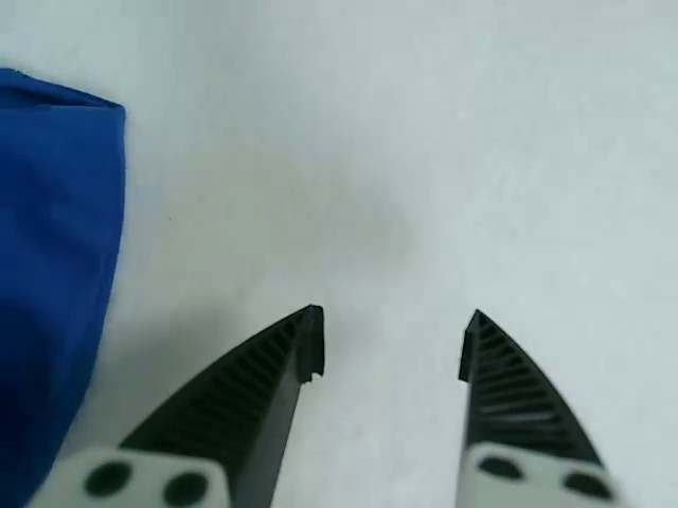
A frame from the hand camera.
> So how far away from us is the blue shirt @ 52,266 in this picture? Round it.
16 centimetres
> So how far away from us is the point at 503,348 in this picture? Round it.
11 centimetres
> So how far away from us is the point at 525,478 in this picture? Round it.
7 centimetres
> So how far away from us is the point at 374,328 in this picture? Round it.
16 centimetres
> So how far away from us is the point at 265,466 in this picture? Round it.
9 centimetres
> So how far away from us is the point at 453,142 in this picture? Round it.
17 centimetres
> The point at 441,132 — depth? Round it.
17 centimetres
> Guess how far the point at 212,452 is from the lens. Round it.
8 centimetres
